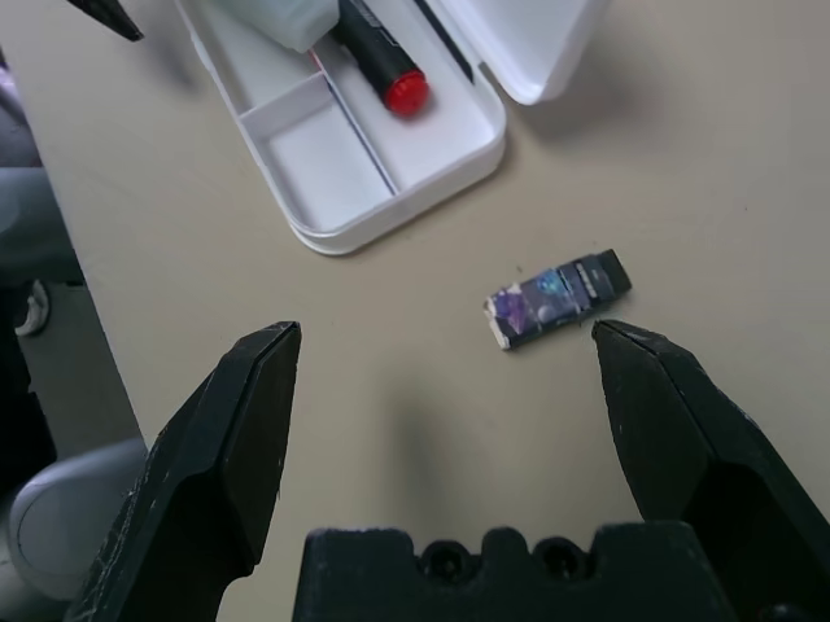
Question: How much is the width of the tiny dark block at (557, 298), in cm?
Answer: ~1.8 cm.

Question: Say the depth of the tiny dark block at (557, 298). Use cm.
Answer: ~15.9 cm.

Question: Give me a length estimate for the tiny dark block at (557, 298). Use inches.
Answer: ~1.8 in.

